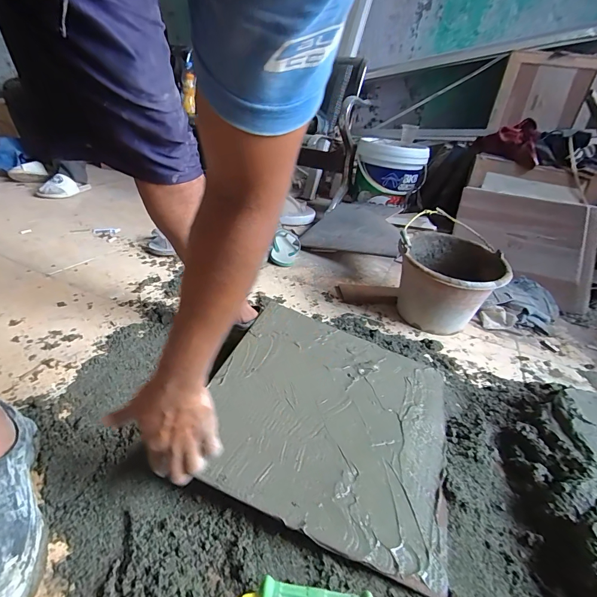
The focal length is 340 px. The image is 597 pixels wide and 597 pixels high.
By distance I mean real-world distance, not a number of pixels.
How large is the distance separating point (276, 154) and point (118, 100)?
0.326 m

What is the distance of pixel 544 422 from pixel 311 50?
2.290 feet

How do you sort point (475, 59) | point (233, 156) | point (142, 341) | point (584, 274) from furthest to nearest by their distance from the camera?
point (475, 59) → point (584, 274) → point (142, 341) → point (233, 156)

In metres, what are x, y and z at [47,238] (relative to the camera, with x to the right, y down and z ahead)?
(-0.825, -0.197, 1.124)

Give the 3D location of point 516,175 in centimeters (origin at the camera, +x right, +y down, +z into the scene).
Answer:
(80.6, -45.4, 127.4)

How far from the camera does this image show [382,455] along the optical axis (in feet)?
1.767

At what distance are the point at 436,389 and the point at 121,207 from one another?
1313 millimetres

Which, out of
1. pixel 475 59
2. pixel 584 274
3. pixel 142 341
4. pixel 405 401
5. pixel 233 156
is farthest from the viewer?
pixel 475 59

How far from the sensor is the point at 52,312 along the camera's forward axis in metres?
0.796

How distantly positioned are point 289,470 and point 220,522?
4.32 inches

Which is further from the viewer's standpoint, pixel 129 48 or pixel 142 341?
pixel 142 341

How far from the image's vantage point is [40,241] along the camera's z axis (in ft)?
3.576

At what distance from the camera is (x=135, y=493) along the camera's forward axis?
47.0 centimetres

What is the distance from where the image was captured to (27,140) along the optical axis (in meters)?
1.597

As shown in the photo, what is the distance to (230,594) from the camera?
0.397 meters

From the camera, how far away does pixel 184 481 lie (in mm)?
411

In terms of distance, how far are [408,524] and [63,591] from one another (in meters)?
0.419

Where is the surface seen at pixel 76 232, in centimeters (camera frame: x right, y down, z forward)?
(-77.4, -22.9, 119.1)

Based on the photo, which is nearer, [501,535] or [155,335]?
[501,535]

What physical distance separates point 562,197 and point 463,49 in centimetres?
125.8

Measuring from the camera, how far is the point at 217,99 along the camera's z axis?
223 mm

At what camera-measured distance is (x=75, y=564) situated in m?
0.403

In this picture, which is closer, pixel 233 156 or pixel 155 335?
pixel 233 156
